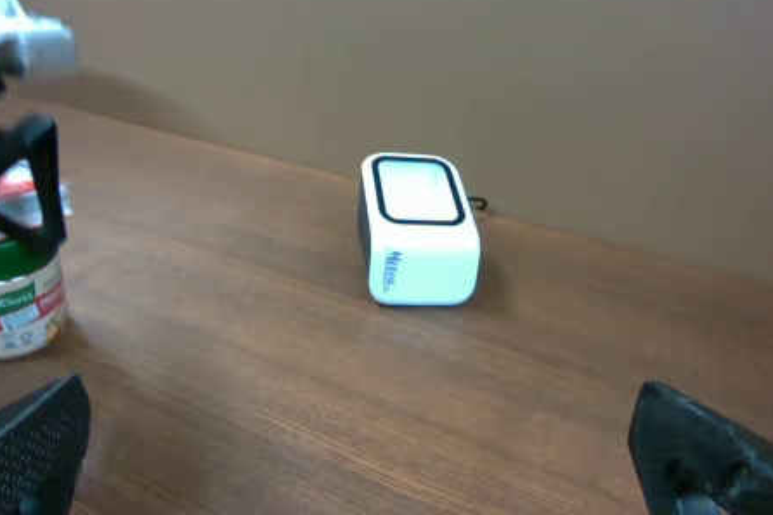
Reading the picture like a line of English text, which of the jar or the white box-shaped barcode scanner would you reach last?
The white box-shaped barcode scanner
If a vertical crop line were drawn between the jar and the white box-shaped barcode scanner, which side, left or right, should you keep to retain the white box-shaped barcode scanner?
Right
